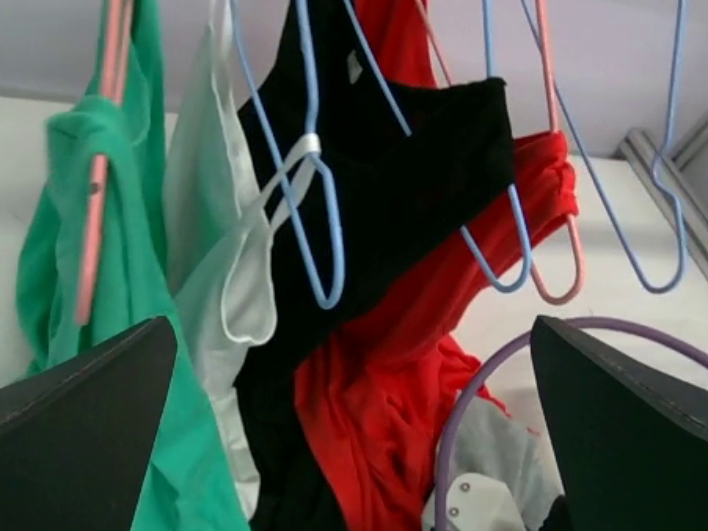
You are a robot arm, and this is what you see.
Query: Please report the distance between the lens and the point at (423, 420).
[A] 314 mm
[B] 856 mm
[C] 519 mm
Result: [C] 519 mm
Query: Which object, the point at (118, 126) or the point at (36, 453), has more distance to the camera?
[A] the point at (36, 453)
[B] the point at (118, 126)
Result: [B] the point at (118, 126)
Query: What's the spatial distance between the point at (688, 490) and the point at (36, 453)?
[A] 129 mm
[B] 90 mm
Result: [B] 90 mm
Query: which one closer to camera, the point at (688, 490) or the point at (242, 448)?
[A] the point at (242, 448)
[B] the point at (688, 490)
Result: [B] the point at (688, 490)
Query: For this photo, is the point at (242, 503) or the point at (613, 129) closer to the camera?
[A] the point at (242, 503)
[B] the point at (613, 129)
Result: [A] the point at (242, 503)
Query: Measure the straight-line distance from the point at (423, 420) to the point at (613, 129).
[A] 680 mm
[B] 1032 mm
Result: [A] 680 mm
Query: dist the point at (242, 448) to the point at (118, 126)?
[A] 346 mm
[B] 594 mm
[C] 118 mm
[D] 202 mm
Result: [A] 346 mm
